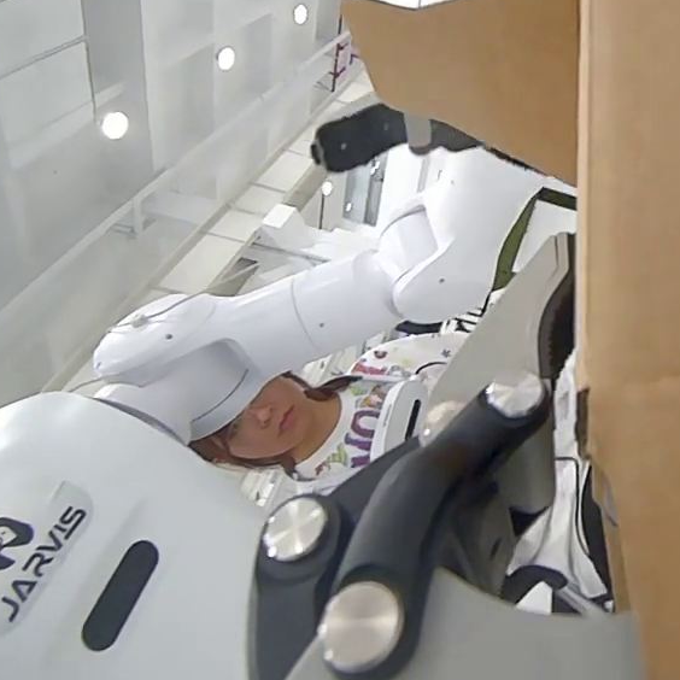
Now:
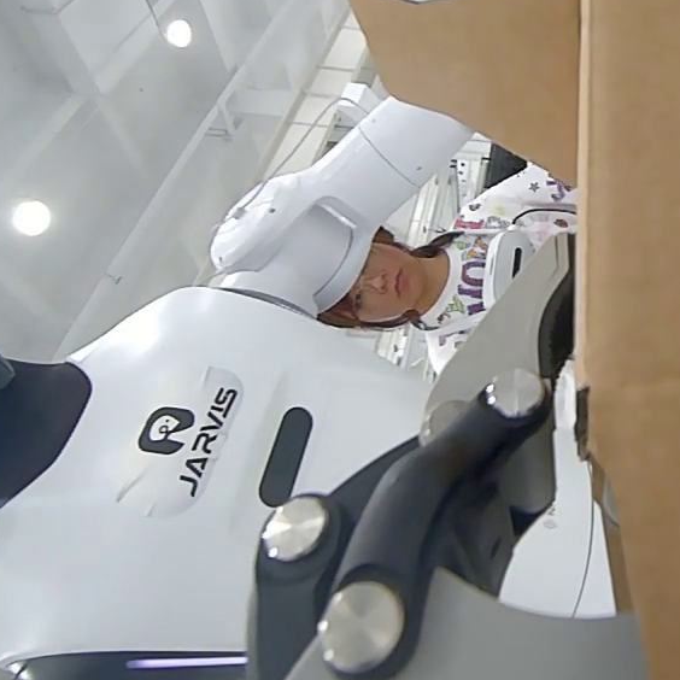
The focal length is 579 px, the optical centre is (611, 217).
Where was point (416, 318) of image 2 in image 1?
[291, 466]
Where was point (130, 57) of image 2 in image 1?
[55, 138]
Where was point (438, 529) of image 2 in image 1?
on the gripper
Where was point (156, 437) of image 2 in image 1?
out of view
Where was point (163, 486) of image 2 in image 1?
out of view
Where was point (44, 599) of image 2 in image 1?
out of view
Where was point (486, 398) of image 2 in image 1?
on the gripper
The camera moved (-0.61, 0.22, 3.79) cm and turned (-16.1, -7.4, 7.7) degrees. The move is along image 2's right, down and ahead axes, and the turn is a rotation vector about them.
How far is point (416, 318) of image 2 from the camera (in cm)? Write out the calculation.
Same point in image 1: (291, 466)
Lens distortion: too large to triangulate
Estimated depth ≈ 102.7 cm
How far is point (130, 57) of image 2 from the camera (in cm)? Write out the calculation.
Same point in image 1: (55, 138)
Lens distortion: too large to triangulate
Estimated depth ≈ 419.0 cm
